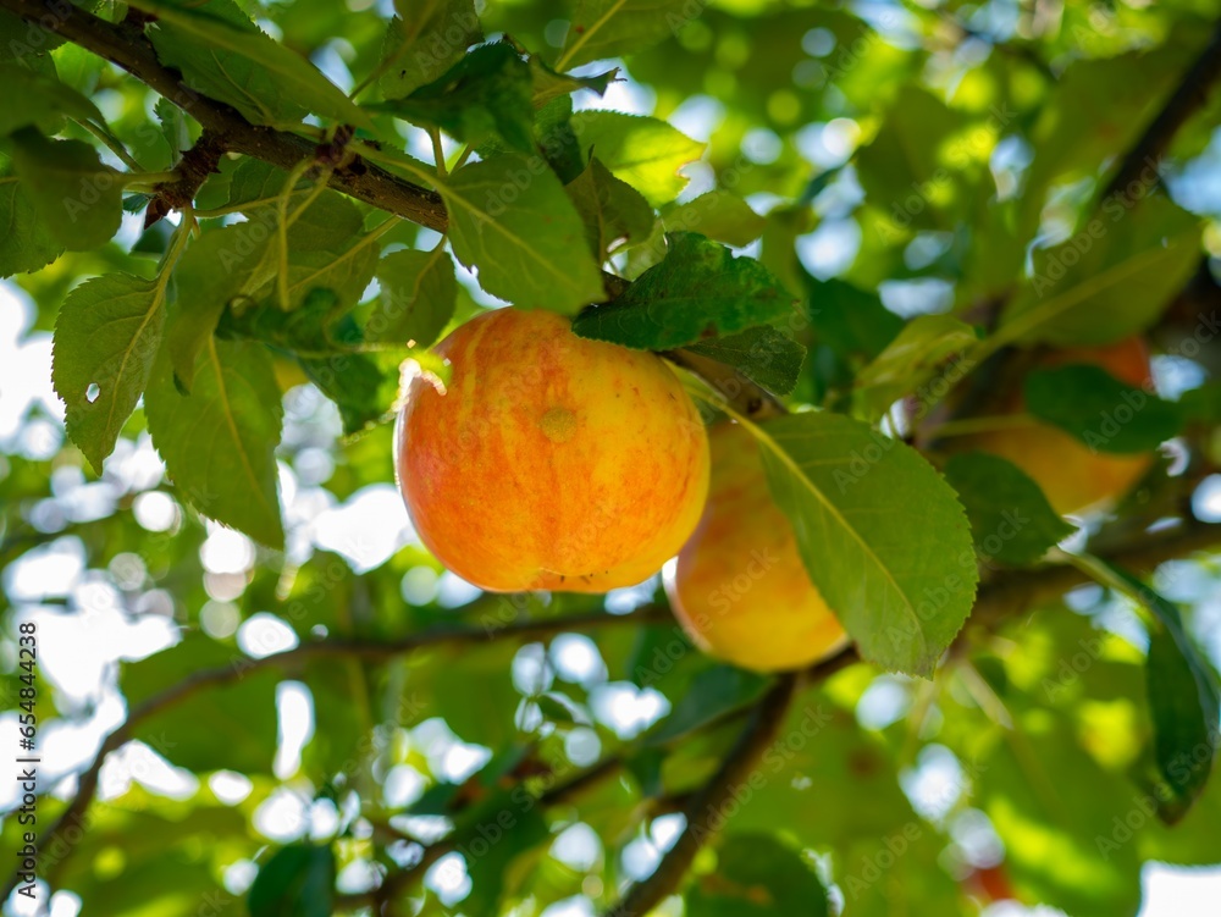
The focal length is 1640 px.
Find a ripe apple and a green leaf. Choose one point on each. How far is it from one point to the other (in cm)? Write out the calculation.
Ripe apple: pixel (550, 458), depth ~ 34.8 cm
Green leaf: pixel (869, 540), depth ~ 38.1 cm
Gap across the image ~ 7.6 cm
Depth gap = 38.1 - 34.8 = 3.3 cm
Total distance = sqrt(gap across the image**2 + depth gap**2) = sqrt(7.6**2 + 3.3**2) = 8.3 cm
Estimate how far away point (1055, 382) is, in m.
0.50
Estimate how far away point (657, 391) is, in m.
0.35
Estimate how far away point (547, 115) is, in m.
0.34
